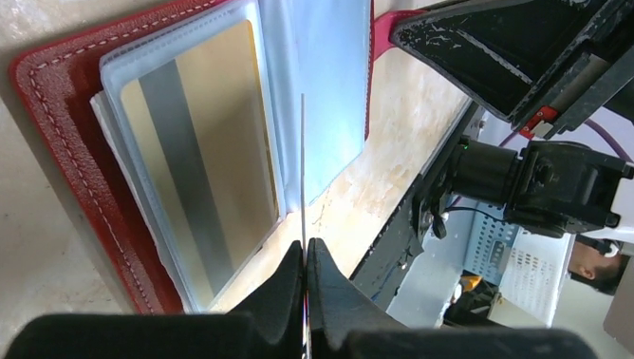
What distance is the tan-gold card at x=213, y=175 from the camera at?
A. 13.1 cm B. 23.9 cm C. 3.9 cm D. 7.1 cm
A
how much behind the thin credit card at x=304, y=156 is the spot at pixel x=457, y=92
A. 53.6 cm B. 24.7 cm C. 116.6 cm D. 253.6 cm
B
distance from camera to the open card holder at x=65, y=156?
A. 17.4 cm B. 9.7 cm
B
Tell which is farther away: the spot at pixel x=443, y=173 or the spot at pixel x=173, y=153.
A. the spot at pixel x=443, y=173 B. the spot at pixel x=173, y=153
A
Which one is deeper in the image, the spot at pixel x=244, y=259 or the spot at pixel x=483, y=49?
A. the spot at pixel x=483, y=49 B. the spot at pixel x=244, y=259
A
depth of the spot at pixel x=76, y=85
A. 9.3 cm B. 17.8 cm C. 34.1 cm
A
